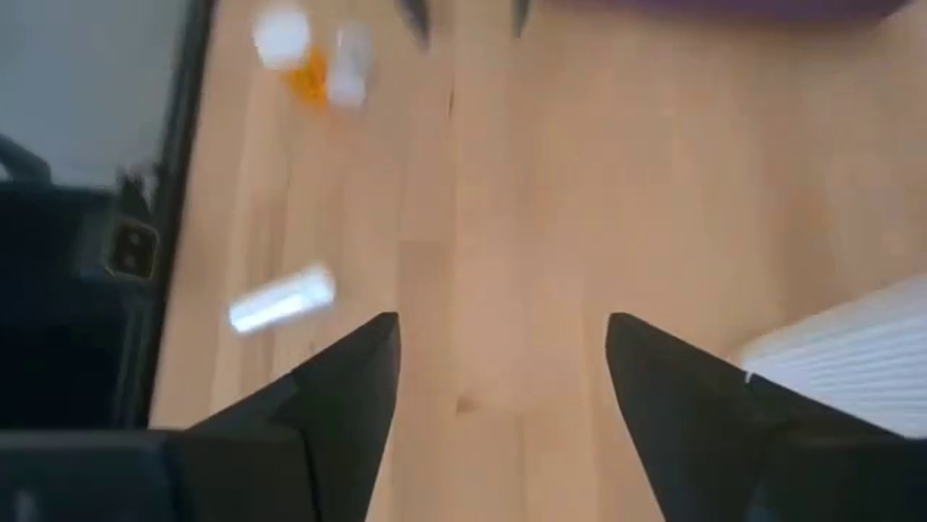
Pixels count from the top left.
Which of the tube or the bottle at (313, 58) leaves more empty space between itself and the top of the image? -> the tube
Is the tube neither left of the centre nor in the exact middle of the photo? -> no
